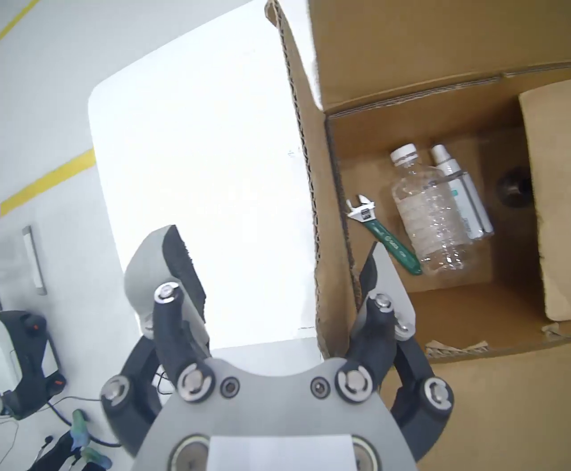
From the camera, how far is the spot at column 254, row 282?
38.3 cm.

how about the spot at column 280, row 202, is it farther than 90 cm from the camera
No.

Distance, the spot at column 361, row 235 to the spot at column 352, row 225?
2.1 cm.

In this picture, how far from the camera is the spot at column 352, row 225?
33.3 cm.

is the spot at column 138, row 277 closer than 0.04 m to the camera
No.

